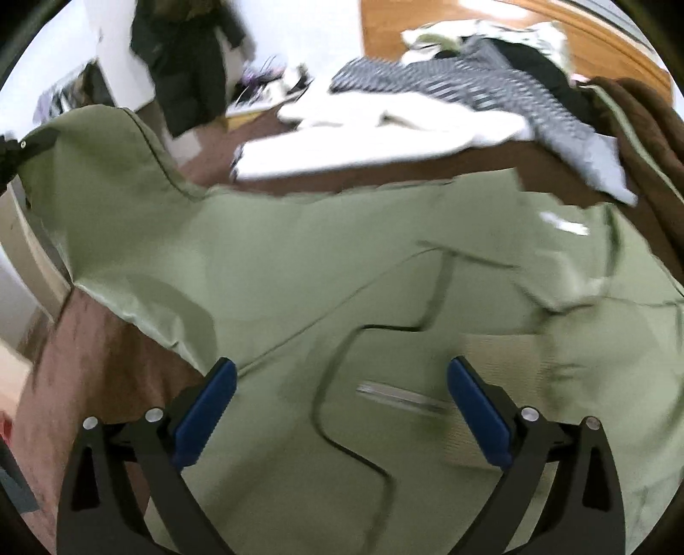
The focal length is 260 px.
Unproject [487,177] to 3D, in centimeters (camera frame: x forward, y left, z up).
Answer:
(23.5, -15.8, 11.4)

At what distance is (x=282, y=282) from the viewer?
0.704 feet

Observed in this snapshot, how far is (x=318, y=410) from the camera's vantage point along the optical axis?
0.150 metres

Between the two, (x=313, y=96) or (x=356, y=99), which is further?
(x=313, y=96)

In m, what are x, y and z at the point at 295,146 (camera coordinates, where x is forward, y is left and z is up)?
(0.346, 0.067, 0.202)

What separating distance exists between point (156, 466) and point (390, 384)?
0.139 metres

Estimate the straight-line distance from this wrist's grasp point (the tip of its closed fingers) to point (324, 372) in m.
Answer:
0.043

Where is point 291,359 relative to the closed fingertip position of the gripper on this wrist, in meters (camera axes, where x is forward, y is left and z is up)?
(0.042, 0.035, -0.015)

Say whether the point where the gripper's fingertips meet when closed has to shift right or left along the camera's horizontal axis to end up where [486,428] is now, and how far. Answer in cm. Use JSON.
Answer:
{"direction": "right", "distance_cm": 4.8}

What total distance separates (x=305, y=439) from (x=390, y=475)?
5.6cm

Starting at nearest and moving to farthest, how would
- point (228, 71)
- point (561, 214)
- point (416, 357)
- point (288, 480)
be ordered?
point (288, 480) < point (416, 357) < point (561, 214) < point (228, 71)

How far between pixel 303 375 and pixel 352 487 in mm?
80

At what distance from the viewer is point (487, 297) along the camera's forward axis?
0.179m

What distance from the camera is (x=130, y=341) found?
206 mm

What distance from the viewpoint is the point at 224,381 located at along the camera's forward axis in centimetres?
9.4

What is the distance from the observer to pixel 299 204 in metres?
0.275

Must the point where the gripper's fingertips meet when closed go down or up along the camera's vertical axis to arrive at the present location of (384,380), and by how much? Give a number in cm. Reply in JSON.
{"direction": "down", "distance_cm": 2.5}

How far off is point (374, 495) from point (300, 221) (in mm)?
242

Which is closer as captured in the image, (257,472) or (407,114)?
(257,472)

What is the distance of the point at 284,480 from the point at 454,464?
0.103 metres

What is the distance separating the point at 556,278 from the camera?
0.561ft

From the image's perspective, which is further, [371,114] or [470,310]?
[371,114]

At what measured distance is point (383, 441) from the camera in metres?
0.135

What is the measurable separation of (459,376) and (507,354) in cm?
7.1

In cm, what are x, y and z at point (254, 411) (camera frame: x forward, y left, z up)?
(15.1, 5.7, -8.4)

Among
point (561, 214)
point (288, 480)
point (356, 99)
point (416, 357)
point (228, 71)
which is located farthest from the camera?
point (228, 71)

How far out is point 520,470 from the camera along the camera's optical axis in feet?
0.137
